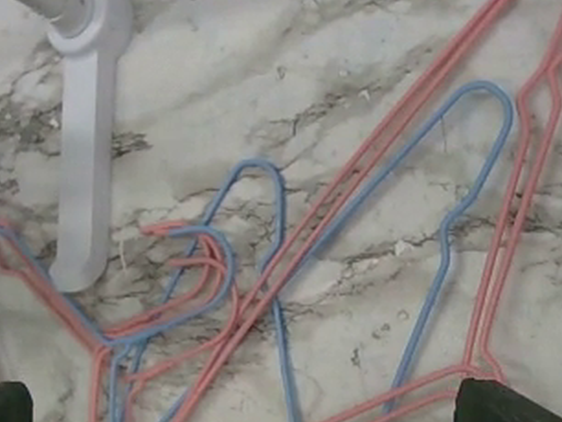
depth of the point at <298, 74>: 44.5 cm
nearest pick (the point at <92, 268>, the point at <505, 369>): the point at <505, 369>
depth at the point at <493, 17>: 39.1 cm
